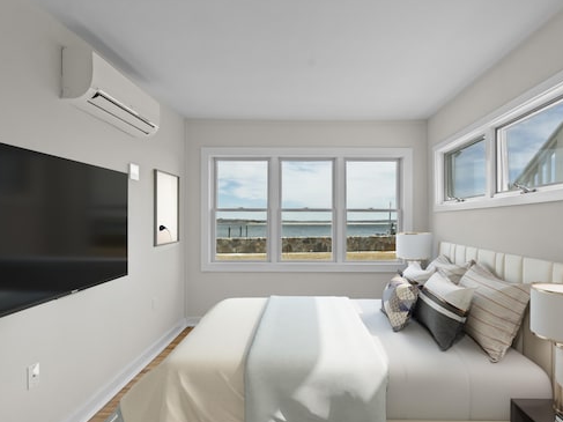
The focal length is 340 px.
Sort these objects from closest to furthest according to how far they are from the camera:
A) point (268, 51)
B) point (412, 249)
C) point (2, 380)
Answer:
point (2, 380), point (268, 51), point (412, 249)

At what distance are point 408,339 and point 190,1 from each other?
98.7 inches

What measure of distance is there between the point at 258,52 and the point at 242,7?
54 centimetres

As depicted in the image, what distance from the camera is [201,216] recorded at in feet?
14.7

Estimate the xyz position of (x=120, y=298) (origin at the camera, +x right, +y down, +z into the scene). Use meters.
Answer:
(-1.37, 0.76, 3.02)

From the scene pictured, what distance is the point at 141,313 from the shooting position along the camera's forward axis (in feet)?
11.1

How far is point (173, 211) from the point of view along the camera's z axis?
4.17 m

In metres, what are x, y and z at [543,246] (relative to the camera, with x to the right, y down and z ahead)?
(1.71, 0.23, 2.08)

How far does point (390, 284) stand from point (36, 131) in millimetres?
2704

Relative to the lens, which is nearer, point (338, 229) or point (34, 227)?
point (34, 227)

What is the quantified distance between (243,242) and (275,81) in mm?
2195

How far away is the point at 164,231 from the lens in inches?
153

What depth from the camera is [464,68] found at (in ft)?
9.19

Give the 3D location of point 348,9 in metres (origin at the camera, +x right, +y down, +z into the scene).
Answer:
(0.41, -1.22, 2.09)

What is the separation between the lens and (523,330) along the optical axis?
208 cm

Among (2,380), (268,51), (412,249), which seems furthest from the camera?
(412,249)

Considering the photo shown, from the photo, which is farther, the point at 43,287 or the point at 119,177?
the point at 119,177

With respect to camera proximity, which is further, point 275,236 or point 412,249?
point 275,236

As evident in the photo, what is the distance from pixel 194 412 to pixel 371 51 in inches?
105

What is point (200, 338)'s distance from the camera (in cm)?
226

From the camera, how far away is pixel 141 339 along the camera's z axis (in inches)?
133

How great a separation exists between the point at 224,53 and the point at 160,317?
2.74 m

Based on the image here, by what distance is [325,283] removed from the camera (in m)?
4.35
